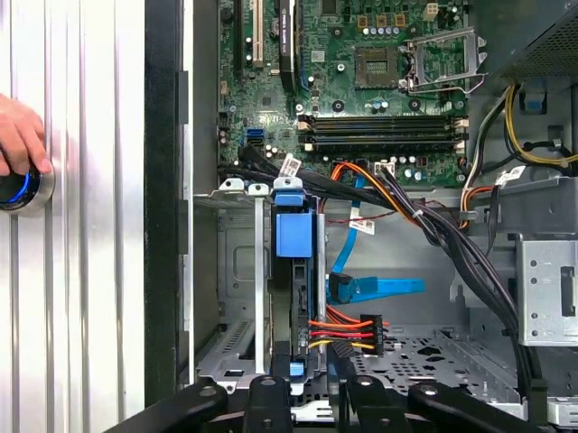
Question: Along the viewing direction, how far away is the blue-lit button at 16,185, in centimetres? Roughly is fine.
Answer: 36 centimetres

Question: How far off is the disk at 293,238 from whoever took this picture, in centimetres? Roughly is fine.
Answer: 21 centimetres

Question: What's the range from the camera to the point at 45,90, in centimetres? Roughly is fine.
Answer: 39 centimetres

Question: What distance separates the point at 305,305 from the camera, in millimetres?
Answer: 219 millimetres

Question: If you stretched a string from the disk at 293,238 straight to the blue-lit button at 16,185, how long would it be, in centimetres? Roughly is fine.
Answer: 31 centimetres

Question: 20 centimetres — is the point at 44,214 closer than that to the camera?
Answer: no

